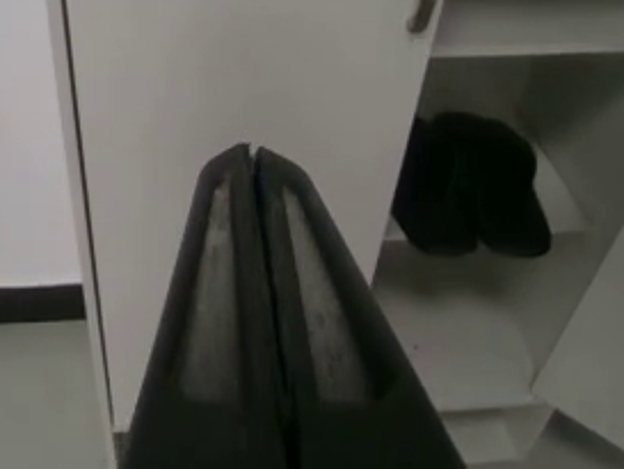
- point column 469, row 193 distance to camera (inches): 34
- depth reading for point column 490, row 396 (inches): 39
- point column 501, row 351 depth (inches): 41
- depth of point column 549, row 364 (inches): 37
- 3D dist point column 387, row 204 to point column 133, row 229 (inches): 9
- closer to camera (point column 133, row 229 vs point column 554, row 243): point column 133, row 229
